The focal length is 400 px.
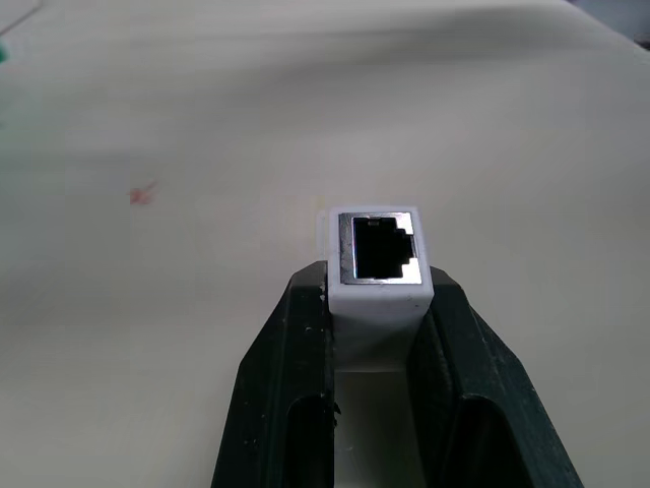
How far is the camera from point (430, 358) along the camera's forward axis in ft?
0.221

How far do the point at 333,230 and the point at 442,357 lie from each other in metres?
0.032

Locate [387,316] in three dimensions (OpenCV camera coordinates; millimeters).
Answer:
(11, 13, 73)

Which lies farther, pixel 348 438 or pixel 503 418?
pixel 348 438

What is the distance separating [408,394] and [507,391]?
2.4cm

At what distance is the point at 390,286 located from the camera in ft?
0.231

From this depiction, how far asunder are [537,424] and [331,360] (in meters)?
0.031

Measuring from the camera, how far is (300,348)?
6.5cm

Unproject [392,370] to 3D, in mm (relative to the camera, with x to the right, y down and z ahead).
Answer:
(14, 27, 85)

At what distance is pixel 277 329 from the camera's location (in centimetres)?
6.9

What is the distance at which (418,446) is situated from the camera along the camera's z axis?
0.239 feet

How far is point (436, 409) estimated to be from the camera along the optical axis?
6.5 centimetres

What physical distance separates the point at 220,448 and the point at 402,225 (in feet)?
0.167

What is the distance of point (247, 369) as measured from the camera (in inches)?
2.50

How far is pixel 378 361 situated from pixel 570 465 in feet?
0.125

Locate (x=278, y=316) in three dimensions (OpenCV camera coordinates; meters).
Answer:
(-0.008, 0.013, 0.072)

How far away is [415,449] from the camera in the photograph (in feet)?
0.258

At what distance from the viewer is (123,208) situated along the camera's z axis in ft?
0.467
